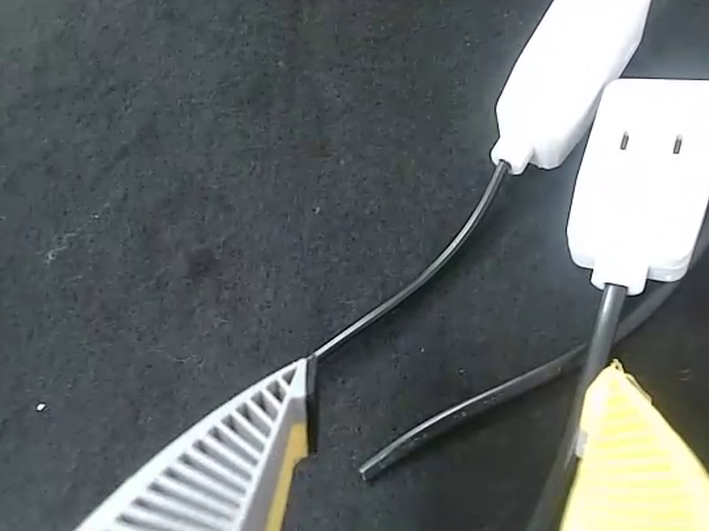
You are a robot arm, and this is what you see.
The surface at column 666, row 452 appears at a camera distance of 0.099m.
The surface at column 400, row 477 appears at a camera distance of 0.154m.
The surface at column 466, row 435 appears at a camera distance of 0.155m.
